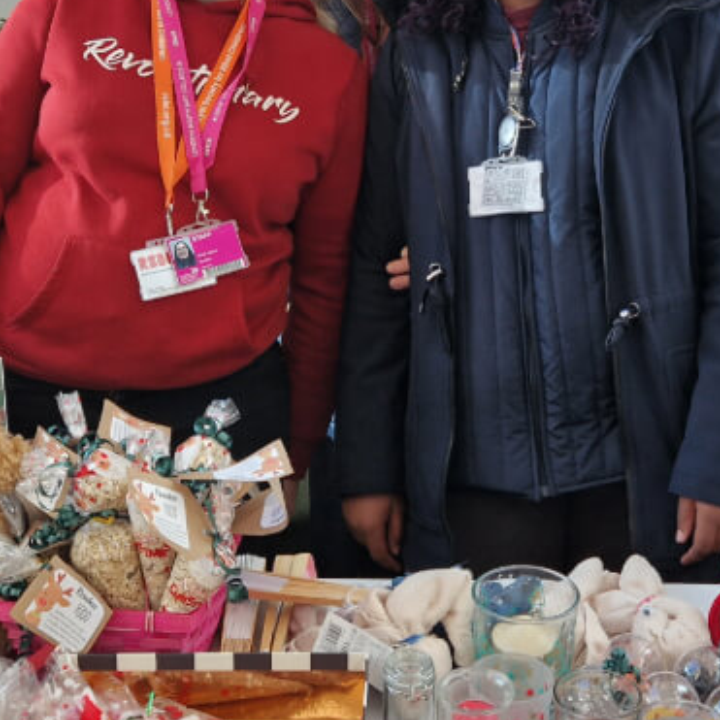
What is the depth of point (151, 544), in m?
1.236
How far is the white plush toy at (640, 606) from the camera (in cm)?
130.8
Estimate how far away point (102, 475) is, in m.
1.255
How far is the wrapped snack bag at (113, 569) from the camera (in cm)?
123.0
